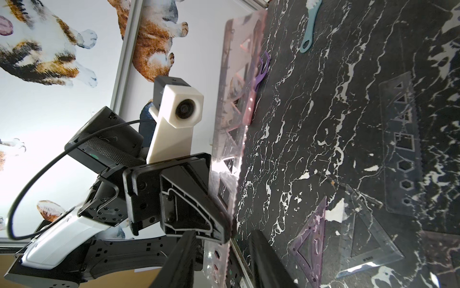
Would pulling the stencil ruler located at [400, 149] to the left bring it closer to the centre of the photo?
Answer:
yes
Suppose a detector swapped the horizontal pixel positions of the purple set square located at [311, 237] and the stencil ruler located at [400, 149], with x growing rightward. Would the x-value it gives the stencil ruler located at [400, 149] be too large or too small?
Answer:
too small
Suppose the picture were reflected as in a mirror. Where would the gripper sit relative to the purple set square located at [311, 237], left or right?
Answer:
right
